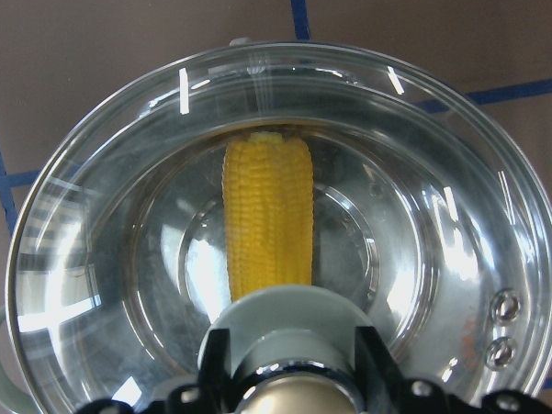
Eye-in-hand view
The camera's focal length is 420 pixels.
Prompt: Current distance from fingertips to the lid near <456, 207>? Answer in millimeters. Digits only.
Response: 113

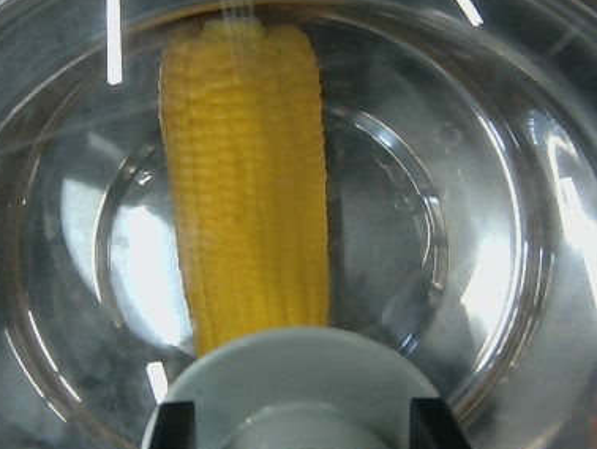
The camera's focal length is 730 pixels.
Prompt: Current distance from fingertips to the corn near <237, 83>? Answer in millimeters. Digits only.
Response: 98

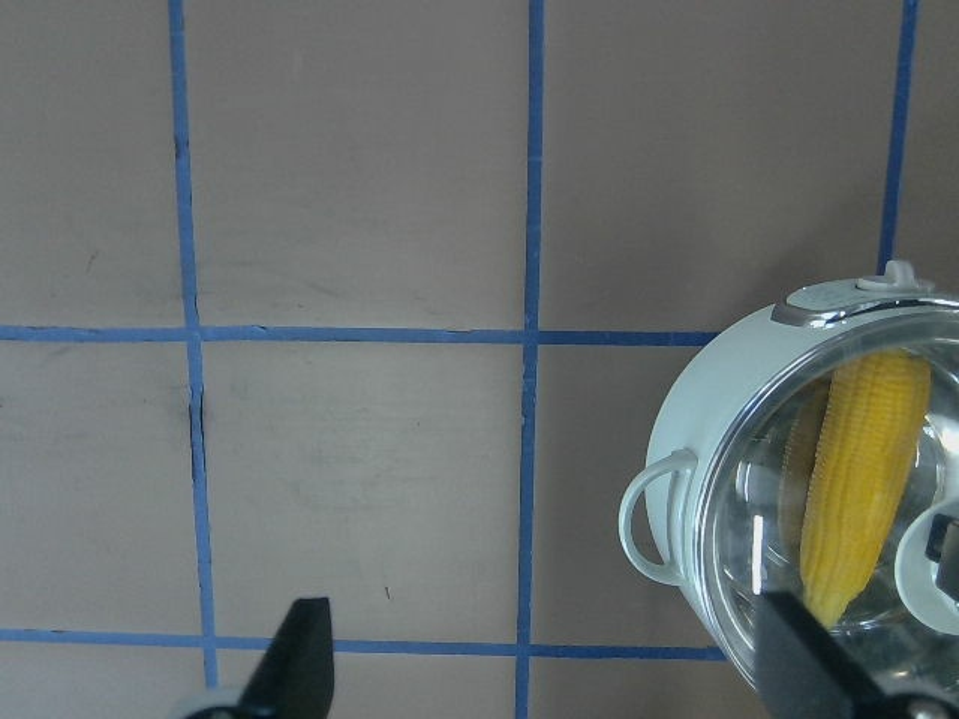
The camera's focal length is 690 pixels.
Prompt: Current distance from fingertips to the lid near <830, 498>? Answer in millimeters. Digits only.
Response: 317

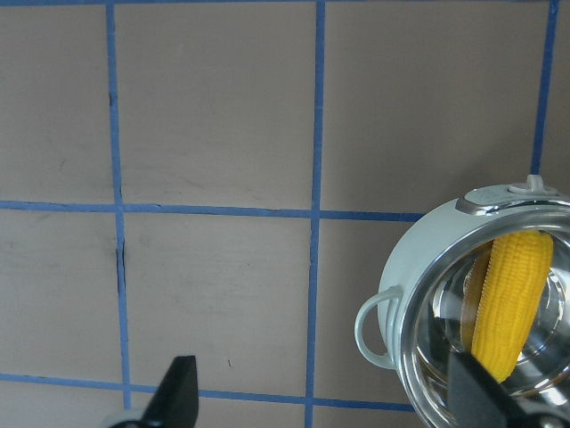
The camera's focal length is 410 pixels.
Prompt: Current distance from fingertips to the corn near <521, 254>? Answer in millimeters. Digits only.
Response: 297

